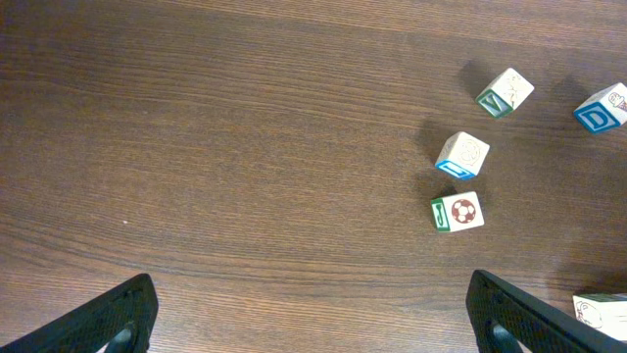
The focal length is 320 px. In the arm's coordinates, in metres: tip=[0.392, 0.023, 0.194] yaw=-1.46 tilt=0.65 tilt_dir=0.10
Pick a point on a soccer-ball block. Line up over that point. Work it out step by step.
Soccer-ball block: pixel (458, 215)
Spot straight below the gripper: (310, 256)
Error right in the image ≈ 0.126 m
Error up in the image ≈ 0.036 m
Image right, in the arm's axes = (cos(yaw), sin(yaw)) = (cos(-1.46), sin(-1.46)) = (0.111, -0.994)
Image up, in the arm's axes = (-sin(yaw), cos(yaw)) = (0.994, 0.111)
Move = error right × image right + error up × image up = 0.126 × (0.111, -0.994) + 0.036 × (0.994, 0.111) = (0.050, -0.121) m
Target = tip + move = (0.392, 0.023) + (0.050, -0.121) = (0.442, -0.098) m
Length of the move = √(0.050² + (-0.121)²) = 0.131 m
Lined up already (within 0.02 m)? 0.131 ≥ 0.02, so no
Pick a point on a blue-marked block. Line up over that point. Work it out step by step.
Blue-marked block: pixel (593, 116)
Spot straight below the gripper: (310, 256)
Error right in the image ≈ 0.273 m
Error up in the image ≈ 0.135 m
Image right, in the arm's axes = (cos(yaw), sin(yaw)) = (cos(-1.46), sin(-1.46)) = (0.111, -0.994)
Image up, in the arm's axes = (-sin(yaw), cos(yaw)) = (0.994, 0.111)
Move = error right × image right + error up × image up = 0.273 × (0.111, -0.994) + 0.135 × (0.994, 0.111) = (0.164, -0.256) m
Target = tip + move = (0.392, 0.023) + (0.164, -0.256) = (0.556, -0.233) m
Length of the move = √(0.164² + (-0.256)²) = 0.304 m
Lined up already (within 0.02 m)? 0.304 ≥ 0.02, so no
